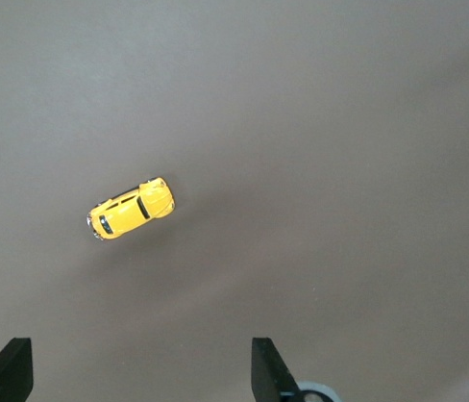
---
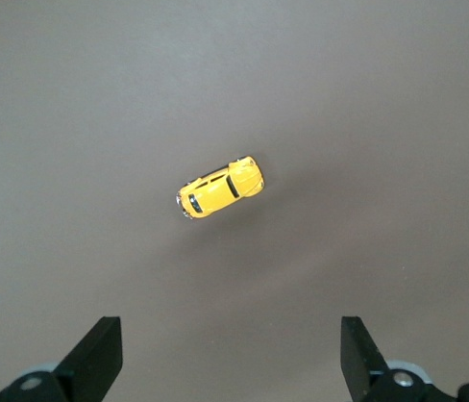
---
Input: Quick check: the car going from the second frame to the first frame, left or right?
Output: Left
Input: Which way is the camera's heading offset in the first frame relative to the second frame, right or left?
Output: Right
